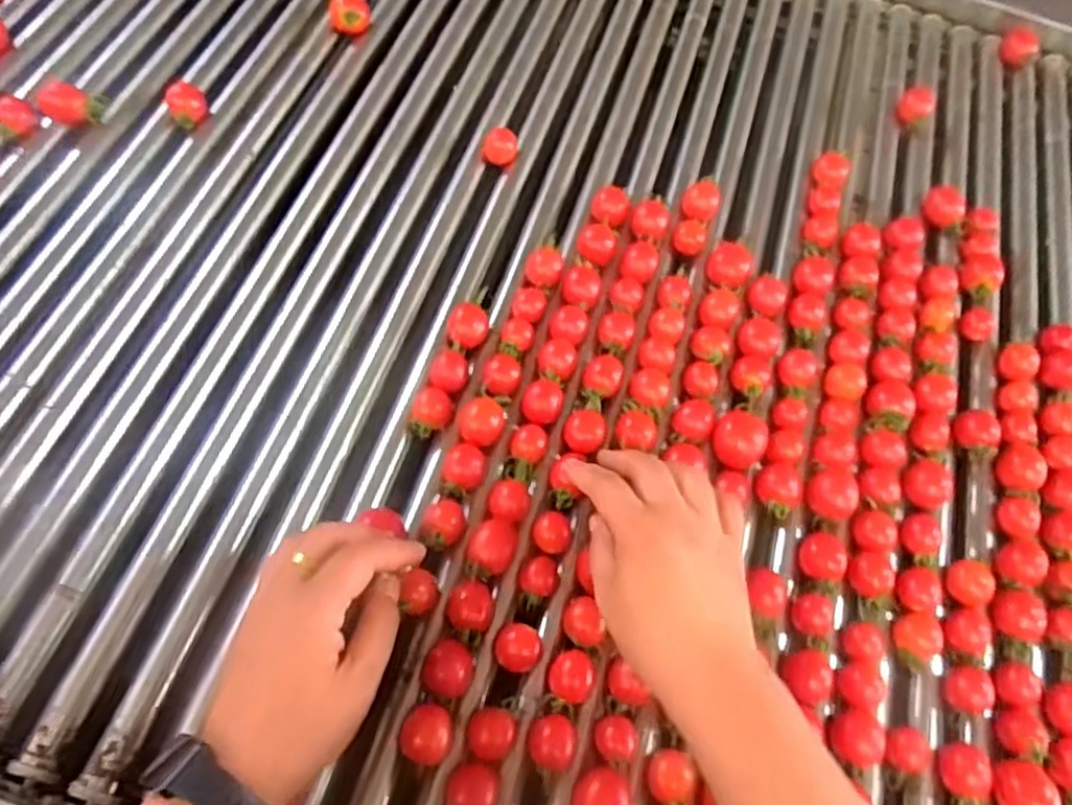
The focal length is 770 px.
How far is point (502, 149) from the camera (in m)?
0.579
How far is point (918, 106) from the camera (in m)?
0.663
